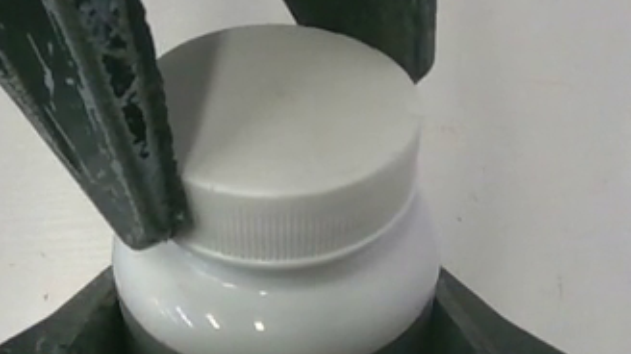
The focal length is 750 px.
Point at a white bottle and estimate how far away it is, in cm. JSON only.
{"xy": [277, 318], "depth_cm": 9.9}
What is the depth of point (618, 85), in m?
0.343
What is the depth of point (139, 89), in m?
0.078
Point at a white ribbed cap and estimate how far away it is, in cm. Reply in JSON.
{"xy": [295, 124], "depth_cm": 9.7}
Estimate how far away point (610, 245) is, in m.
0.321
